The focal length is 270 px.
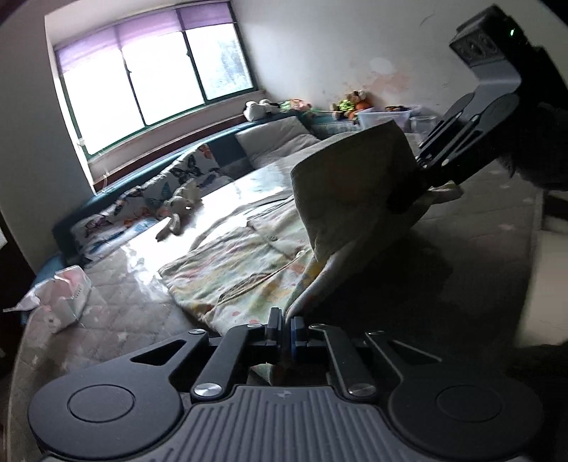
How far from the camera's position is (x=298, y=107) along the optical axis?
7.520 ft

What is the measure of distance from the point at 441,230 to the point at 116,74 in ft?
9.814

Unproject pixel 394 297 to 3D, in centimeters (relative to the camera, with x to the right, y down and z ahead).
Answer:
(10.5, 4.6, 23.6)

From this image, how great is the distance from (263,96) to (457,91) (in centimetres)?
221.1

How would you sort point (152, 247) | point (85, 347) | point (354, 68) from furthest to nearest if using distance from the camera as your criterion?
1. point (354, 68)
2. point (152, 247)
3. point (85, 347)

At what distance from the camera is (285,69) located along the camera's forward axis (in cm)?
230.7

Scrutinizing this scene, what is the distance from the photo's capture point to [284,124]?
2.070m

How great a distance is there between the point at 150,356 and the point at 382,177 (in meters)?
0.208

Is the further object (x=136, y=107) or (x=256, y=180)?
(x=136, y=107)

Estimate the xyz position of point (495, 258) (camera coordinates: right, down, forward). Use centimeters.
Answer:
(23.7, 1.0, 22.8)

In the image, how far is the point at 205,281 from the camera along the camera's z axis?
333 millimetres

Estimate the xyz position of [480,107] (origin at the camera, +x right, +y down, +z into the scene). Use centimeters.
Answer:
(16.1, -11.8, 14.9)

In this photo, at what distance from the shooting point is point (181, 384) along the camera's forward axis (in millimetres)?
66

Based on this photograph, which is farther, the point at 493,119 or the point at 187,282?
the point at 187,282

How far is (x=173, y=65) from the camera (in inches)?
83.47

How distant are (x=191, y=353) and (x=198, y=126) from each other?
9.215 ft

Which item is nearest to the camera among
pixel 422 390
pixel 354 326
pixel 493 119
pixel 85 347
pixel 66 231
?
pixel 422 390

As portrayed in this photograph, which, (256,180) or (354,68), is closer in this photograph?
(256,180)

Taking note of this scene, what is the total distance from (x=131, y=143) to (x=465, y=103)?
103.77 inches

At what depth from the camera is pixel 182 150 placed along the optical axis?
6.259 feet

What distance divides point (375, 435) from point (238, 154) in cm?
215.6

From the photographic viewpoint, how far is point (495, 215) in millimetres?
285

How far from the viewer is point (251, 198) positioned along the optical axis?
569 mm
